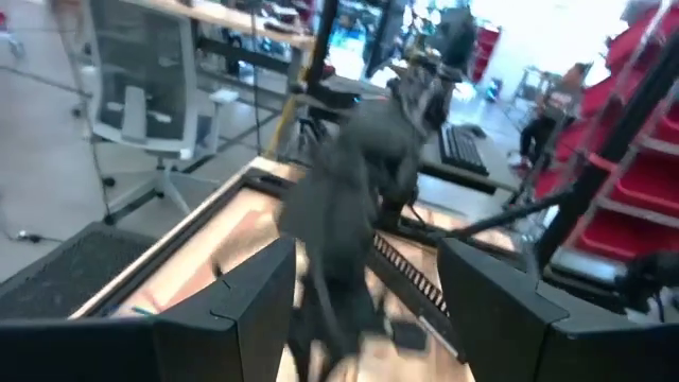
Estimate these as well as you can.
Between the spot at pixel (90, 281) and the spot at pixel (646, 205), the one closer to the camera is the spot at pixel (90, 281).
Between the spot at pixel (140, 312) and the spot at pixel (646, 205), the distance is 2.27 metres.
In camera coordinates, the spot at pixel (118, 282) has a depth of 0.51 metres.
Of the spot at pixel (588, 118) and the spot at pixel (39, 287), the one farther from the camera is the spot at pixel (588, 118).
